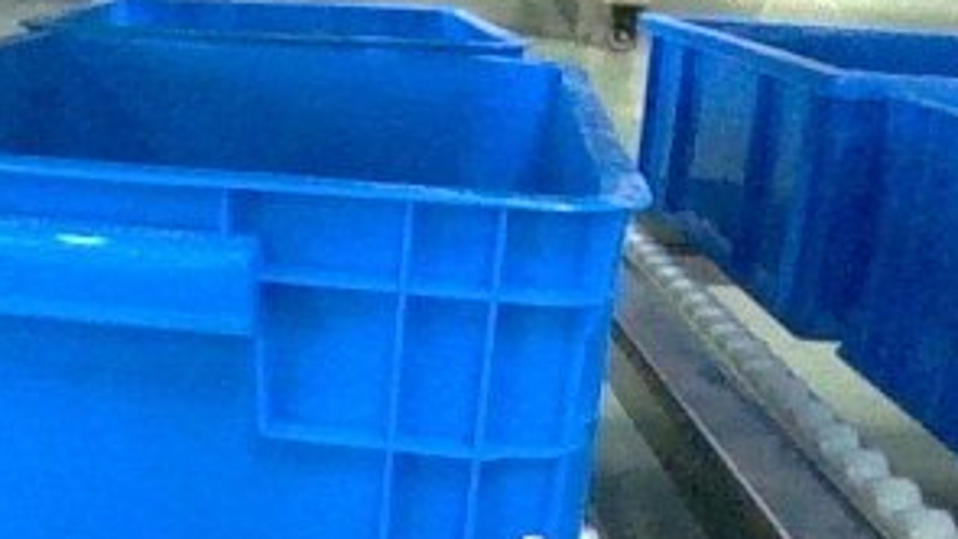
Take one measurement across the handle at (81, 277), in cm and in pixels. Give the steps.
Physical span ≈ 2.6 cm
Opposite edges: (77, 319), (86, 226)
Span in pixels = √((86 - 77)² + (319 - 226)²) = 93 px
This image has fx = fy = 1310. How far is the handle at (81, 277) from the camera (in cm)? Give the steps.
Depth = focal length × physical span / span in pixels = 1310 × 2.6 / 93 = 36.6 cm
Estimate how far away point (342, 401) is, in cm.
38.7
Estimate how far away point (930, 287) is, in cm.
70.5
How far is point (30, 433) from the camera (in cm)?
40.6
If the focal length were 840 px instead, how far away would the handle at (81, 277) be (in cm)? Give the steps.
Depth = focal length × physical span / span in pixels = 840 × 2.6 / 93 = 23.5 cm
